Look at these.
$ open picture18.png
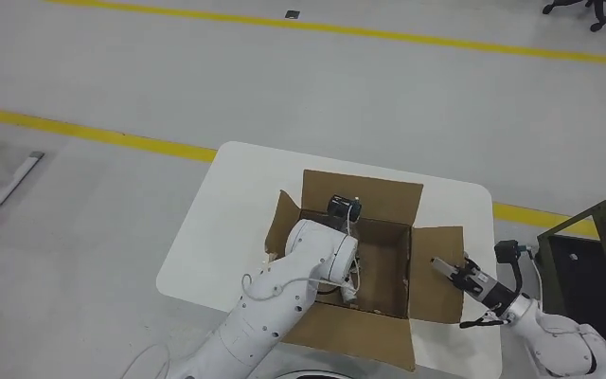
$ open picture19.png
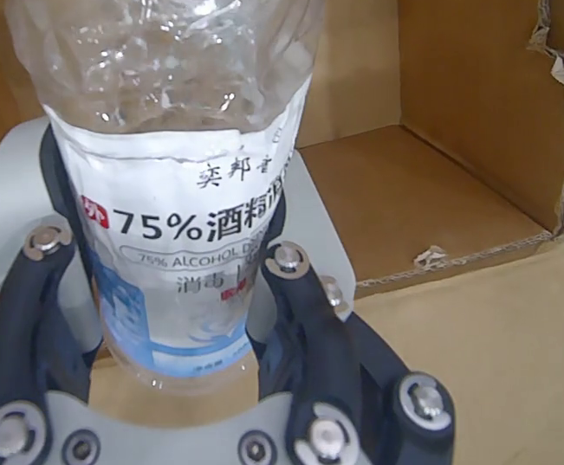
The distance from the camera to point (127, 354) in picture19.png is 135 millimetres.
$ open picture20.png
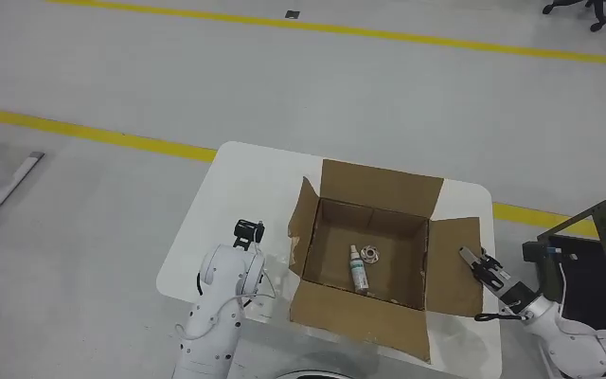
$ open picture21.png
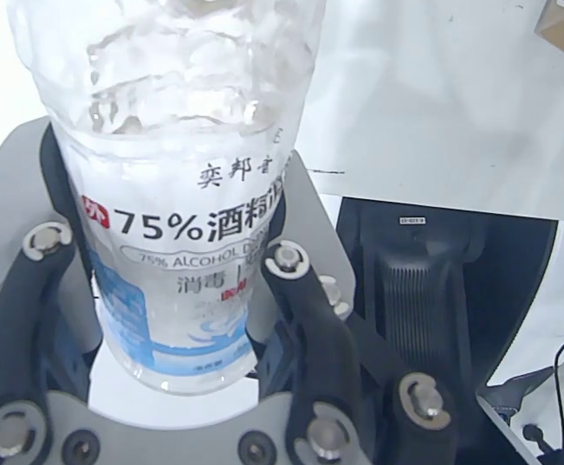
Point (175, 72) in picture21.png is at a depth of 67 millimetres.
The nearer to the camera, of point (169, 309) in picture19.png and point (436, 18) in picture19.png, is point (169, 309) in picture19.png.
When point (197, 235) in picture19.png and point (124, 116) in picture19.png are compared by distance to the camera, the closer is point (124, 116) in picture19.png.
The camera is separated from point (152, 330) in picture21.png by 119 millimetres.
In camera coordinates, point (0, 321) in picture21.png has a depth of 70 millimetres.
